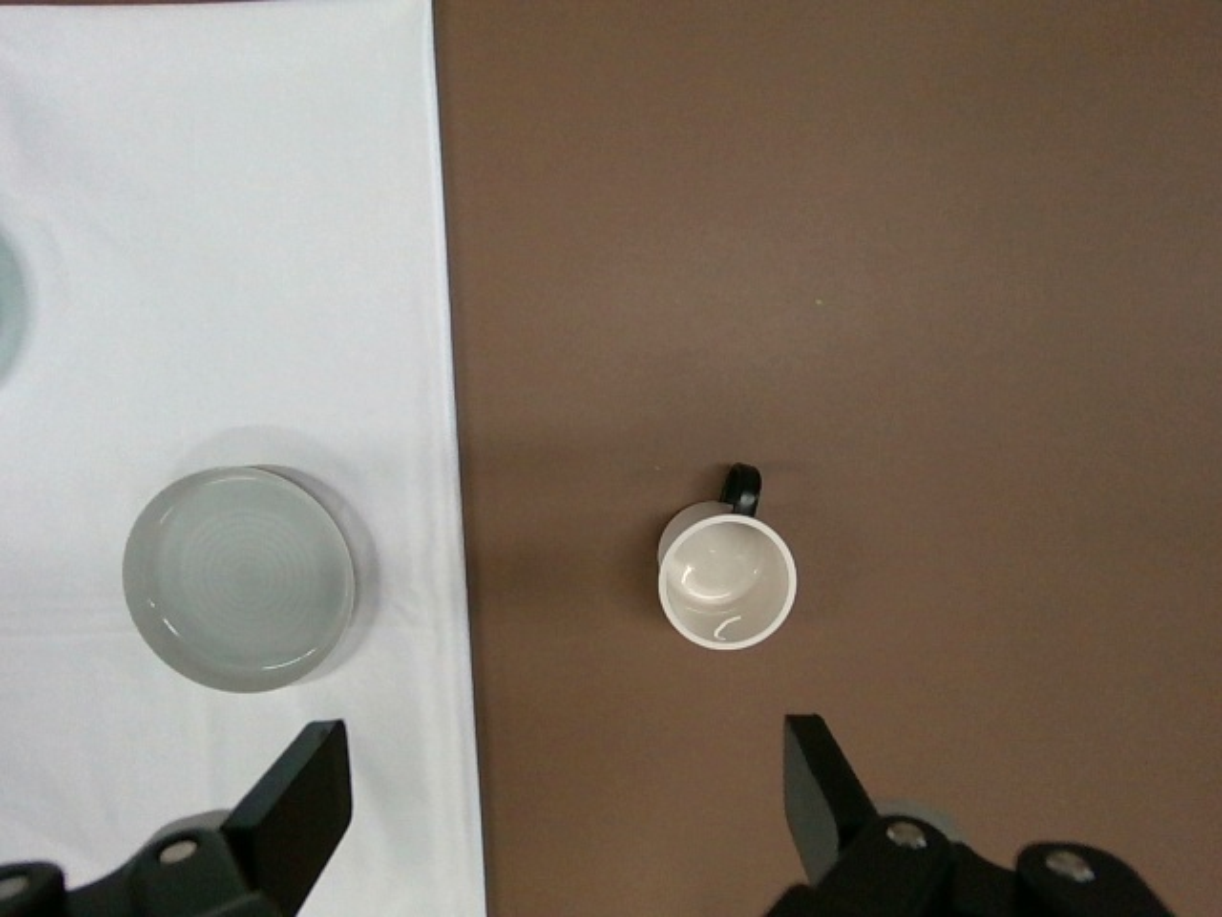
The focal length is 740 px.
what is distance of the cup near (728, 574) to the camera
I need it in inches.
It's 23.1 in away.
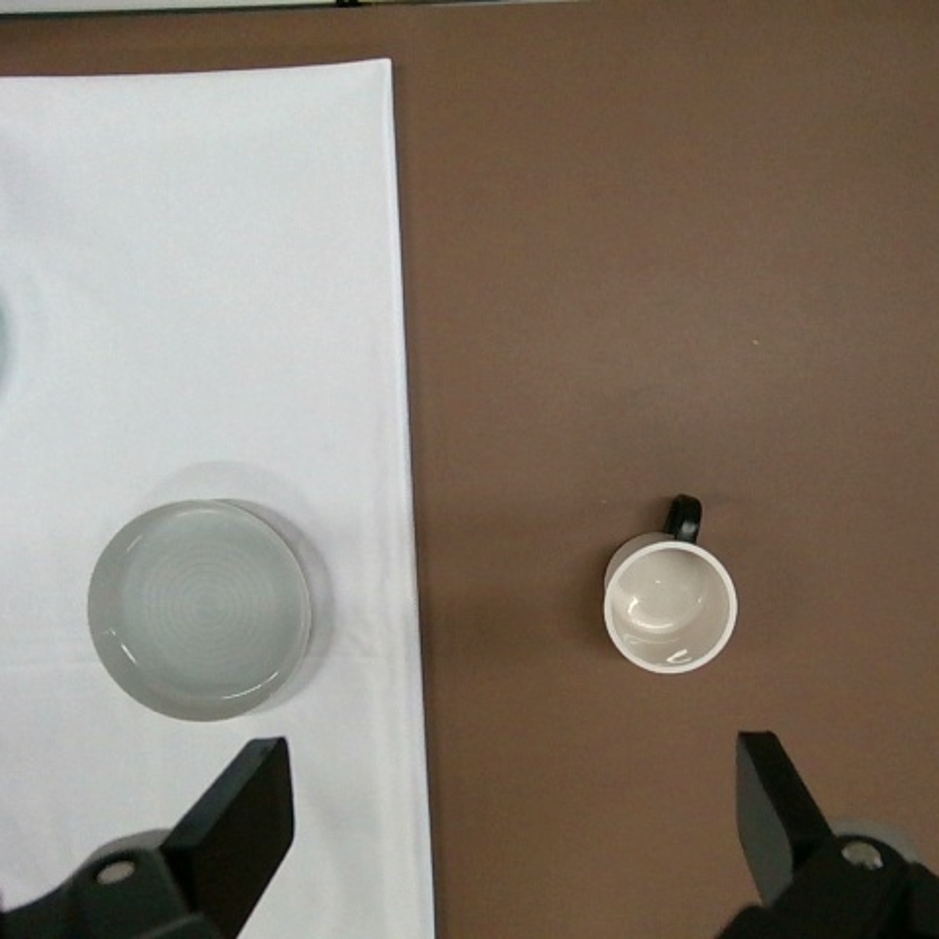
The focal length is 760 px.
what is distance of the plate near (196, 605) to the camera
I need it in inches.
It's 24.7 in away.
